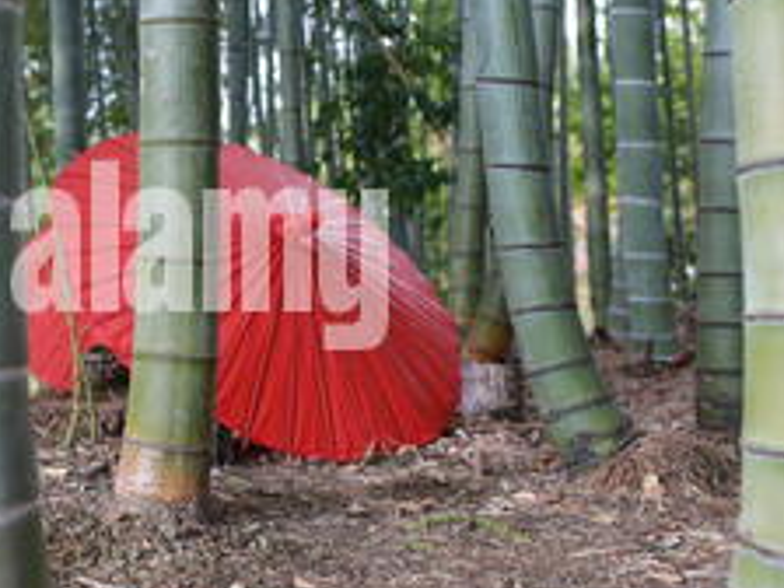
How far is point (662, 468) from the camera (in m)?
3.01
